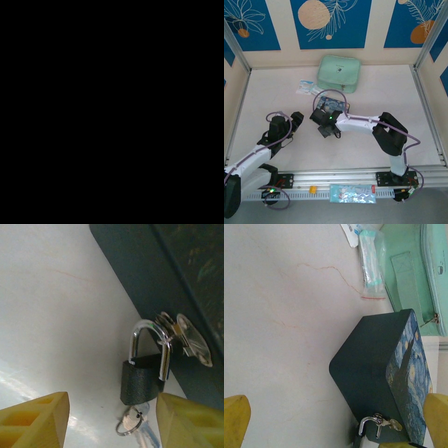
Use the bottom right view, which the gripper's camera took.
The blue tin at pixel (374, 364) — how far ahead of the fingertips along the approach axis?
Around 8.5 centimetres forward.
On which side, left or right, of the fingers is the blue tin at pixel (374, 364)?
Confirmed: right.
